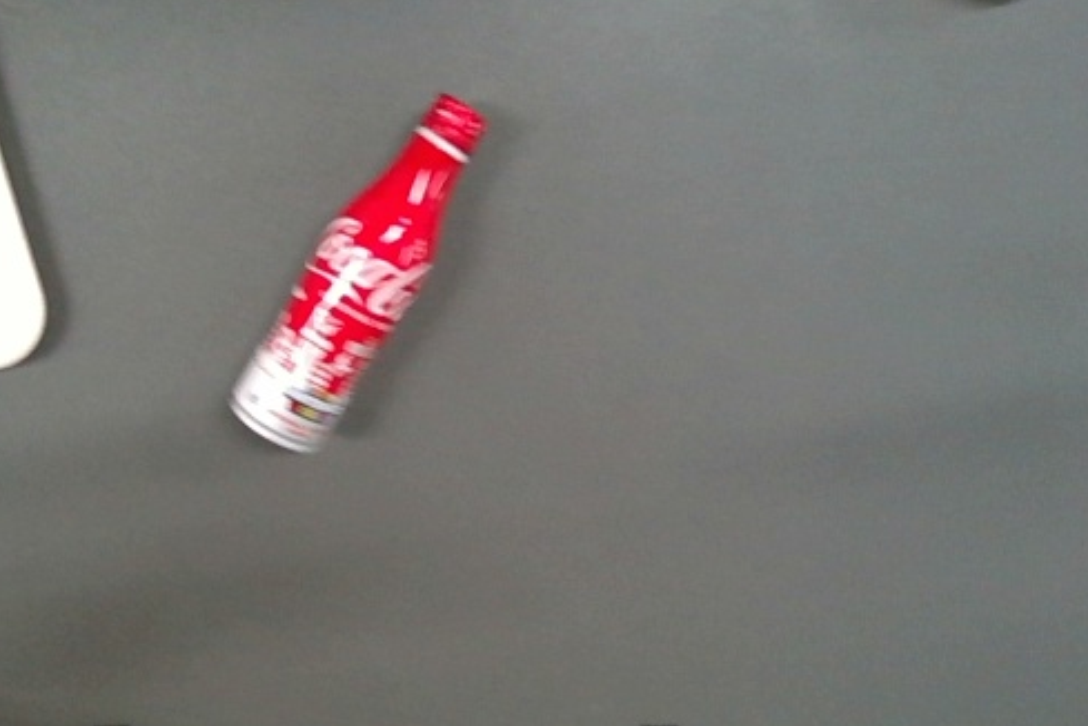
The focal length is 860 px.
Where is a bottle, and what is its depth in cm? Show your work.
Location: (368, 268)
Edges: (268, 440), (461, 104)
Apparent span = √((461 - 268)² + (440 - 104)²) = 387 px
True span ≈ 18.5 cm
Depth = focal length × true span / apparent span = 860 × 18.5 / 387 = 41.1 cm
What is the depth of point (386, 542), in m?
0.50
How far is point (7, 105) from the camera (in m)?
0.42
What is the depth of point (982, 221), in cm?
45.2
